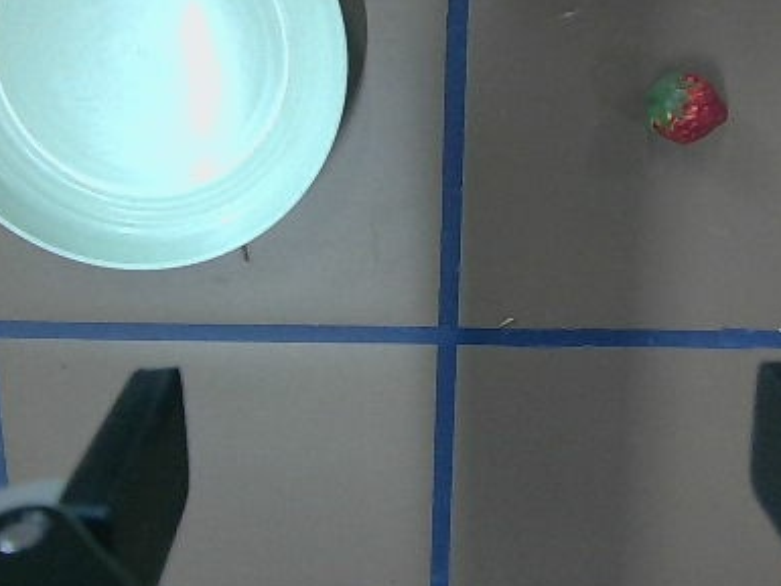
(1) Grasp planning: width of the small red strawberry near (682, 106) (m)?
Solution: 0.031 m.
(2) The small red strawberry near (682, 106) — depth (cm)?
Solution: 41.6 cm.
